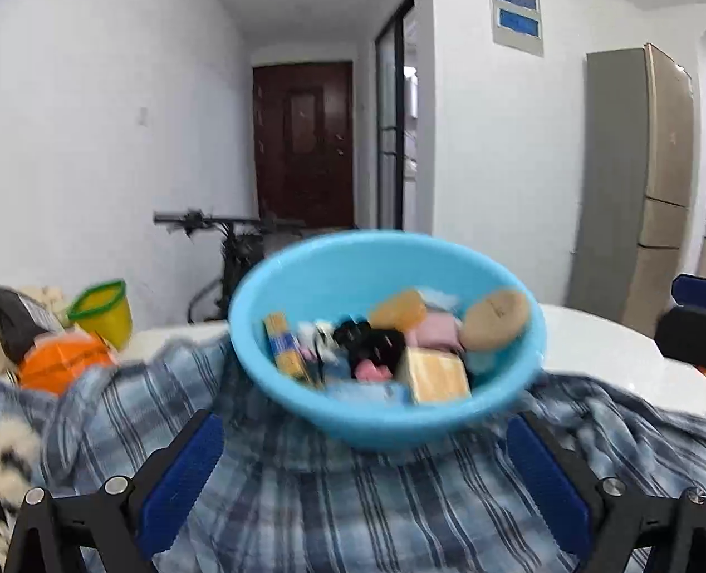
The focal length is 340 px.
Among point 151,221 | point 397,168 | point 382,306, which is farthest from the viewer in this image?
point 397,168

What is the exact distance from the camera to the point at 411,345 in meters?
0.323

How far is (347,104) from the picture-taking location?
12.257 ft

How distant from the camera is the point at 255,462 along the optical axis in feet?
0.865

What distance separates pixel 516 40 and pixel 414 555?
1999 mm

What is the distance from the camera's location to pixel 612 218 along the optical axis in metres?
1.409

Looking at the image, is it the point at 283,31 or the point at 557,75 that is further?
the point at 283,31

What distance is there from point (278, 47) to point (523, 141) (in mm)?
3293

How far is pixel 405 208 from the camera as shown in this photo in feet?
8.724

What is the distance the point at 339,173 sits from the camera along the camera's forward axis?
4077 mm

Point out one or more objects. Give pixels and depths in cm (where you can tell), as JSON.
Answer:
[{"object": "black hair tie", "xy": [366, 336]}, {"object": "black pouch", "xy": [13, 317]}, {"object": "yellow-green cup", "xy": [102, 307], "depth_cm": 43.1}, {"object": "pink block", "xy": [435, 336], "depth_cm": 32.6}, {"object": "blue plaid shirt", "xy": [366, 538], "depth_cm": 21.2}, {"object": "orange bag", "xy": [65, 360]}]

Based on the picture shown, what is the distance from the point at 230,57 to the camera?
238.5cm

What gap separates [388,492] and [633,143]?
1.856 metres

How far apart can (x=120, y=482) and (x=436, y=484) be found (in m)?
0.267

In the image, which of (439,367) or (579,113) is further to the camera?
(579,113)

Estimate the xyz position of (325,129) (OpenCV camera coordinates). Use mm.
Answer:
(-336, -1910, 3834)

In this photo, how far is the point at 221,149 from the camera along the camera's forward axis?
7.728 ft

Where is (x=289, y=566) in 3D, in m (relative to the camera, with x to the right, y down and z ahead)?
(-0.049, 0.201, 0.183)
